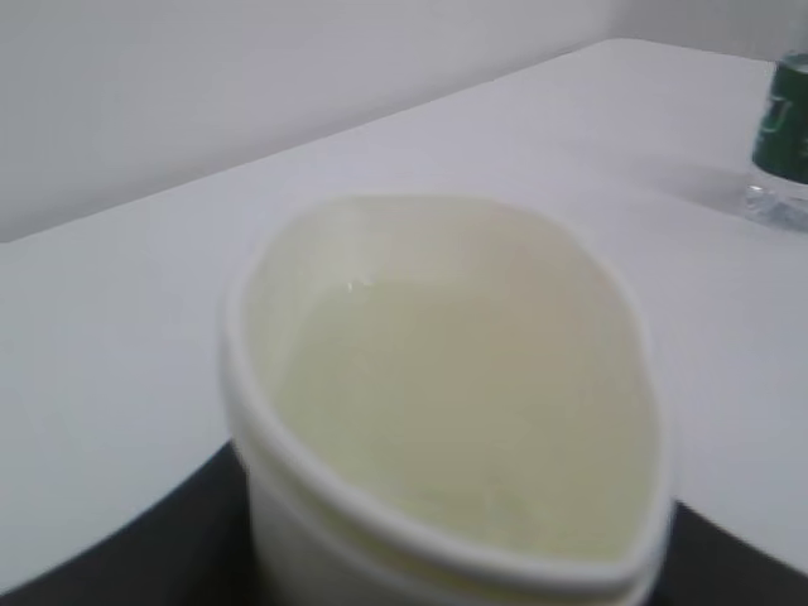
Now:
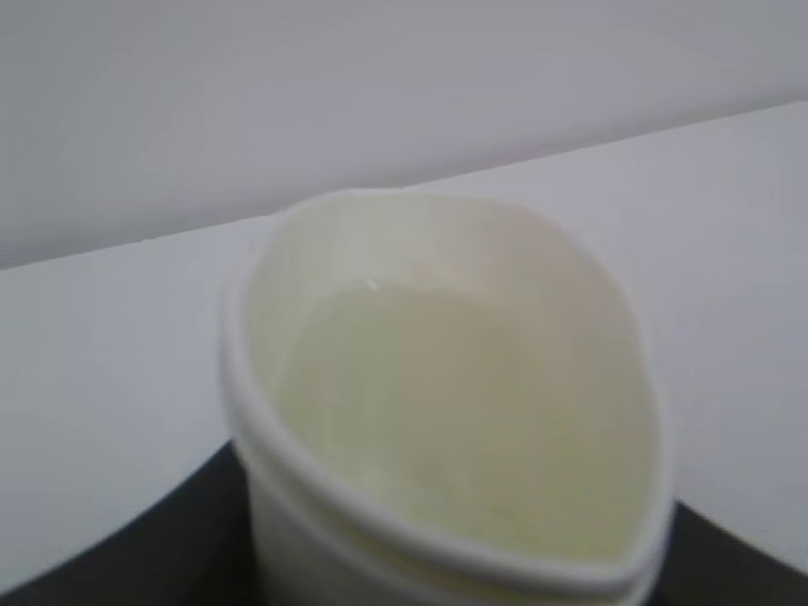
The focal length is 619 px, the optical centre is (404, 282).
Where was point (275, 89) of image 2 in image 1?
out of view
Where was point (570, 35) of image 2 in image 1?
[218, 49]
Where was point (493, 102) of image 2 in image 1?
[151, 123]
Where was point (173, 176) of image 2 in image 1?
out of view
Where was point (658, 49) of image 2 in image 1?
[314, 57]
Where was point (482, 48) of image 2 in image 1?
[121, 68]
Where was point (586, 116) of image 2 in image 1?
[260, 127]
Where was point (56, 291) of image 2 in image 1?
out of view
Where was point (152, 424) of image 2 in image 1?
out of view
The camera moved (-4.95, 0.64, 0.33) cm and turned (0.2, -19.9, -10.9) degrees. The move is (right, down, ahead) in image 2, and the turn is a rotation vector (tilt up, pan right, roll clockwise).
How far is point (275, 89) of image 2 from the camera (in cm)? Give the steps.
Same point in image 1: out of view, so can't triangulate
Depth by eye ~ 32.5 cm
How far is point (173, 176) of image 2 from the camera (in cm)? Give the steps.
Same point in image 1: out of view, so can't triangulate
Depth by eye ~ 33.0 cm
